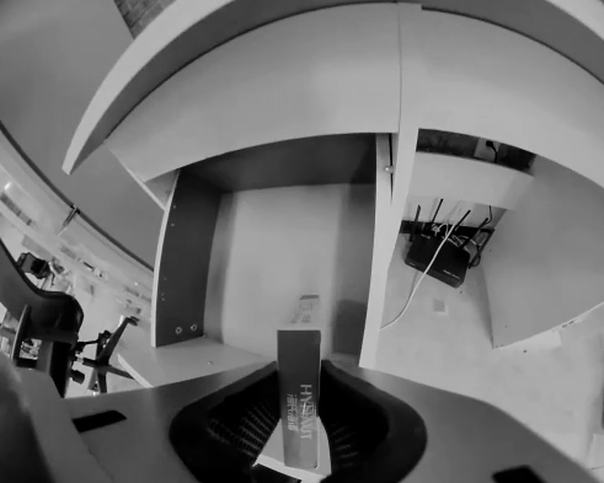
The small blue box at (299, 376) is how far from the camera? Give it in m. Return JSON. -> {"value_m": 0.084}
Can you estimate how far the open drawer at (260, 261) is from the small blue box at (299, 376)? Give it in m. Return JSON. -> {"value_m": 0.234}
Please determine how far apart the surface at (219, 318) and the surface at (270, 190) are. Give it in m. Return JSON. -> {"value_m": 0.250}
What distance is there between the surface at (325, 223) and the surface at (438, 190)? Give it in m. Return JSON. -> {"value_m": 0.633}
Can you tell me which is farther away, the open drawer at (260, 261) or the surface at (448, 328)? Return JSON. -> {"value": "surface at (448, 328)"}
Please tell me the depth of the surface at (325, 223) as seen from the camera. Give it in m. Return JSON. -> {"value_m": 0.284}
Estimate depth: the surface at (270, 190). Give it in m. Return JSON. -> {"value_m": 0.328}
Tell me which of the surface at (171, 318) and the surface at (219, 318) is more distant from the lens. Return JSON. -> {"value": "surface at (219, 318)"}
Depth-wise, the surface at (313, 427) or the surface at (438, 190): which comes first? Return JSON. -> {"value": "surface at (313, 427)"}
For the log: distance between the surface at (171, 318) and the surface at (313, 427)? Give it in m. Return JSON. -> {"value_m": 0.282}
